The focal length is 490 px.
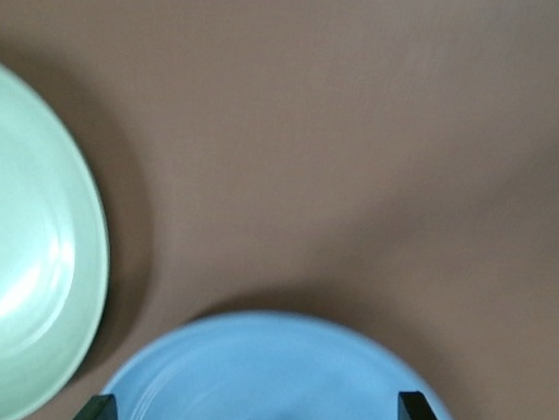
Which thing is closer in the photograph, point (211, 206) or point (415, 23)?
point (415, 23)

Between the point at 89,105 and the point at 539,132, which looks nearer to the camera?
the point at 539,132

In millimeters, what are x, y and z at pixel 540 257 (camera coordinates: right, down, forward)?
(128, 23, 235)

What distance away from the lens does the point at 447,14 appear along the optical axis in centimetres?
22.9

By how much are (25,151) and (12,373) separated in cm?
12.1

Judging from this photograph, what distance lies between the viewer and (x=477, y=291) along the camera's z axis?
0.241 meters

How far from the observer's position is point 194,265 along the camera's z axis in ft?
0.846

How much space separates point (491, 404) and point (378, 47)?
0.189 m

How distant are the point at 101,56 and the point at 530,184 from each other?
0.222m

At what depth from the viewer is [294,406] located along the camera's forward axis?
9.78 inches

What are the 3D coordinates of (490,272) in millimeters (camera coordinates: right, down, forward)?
(104, 31, 239)

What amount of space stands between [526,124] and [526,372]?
124 mm

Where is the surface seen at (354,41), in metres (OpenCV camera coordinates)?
(0.036, -0.081, 0.235)

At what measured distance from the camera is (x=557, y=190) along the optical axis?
230mm

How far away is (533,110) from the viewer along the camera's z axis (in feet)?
0.749

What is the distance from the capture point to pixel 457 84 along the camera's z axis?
0.759 feet

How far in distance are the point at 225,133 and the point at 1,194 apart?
12.4 centimetres

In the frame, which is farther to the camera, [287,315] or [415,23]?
[287,315]

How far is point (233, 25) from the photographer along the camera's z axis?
24.2 cm

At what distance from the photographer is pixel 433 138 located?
0.236 meters

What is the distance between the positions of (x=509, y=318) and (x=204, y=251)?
0.520 feet
